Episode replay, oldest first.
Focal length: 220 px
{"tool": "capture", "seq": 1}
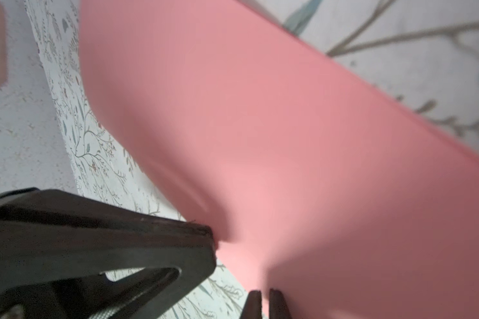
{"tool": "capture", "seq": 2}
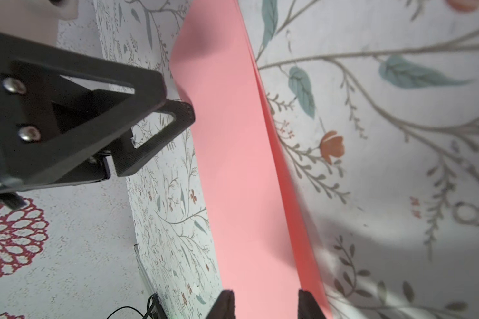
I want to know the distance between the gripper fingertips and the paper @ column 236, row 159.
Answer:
8.0 cm
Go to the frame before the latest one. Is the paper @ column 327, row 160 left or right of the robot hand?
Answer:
Right
